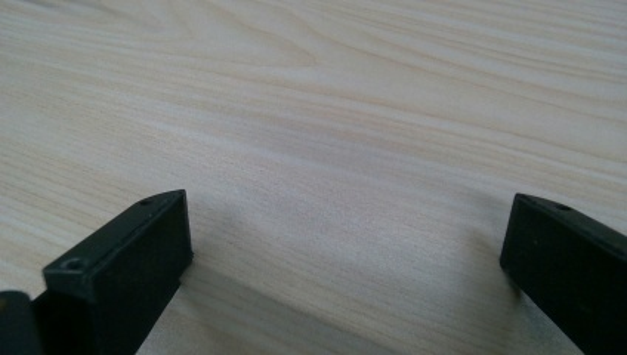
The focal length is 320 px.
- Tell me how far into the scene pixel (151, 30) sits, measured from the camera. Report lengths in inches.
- 5.6 in
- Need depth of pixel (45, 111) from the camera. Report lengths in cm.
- 12.3 cm
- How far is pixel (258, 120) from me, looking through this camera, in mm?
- 121 mm
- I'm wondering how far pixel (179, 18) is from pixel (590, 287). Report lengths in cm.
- 17.1 cm
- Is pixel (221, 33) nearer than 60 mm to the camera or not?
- no
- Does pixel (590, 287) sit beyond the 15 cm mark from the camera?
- no
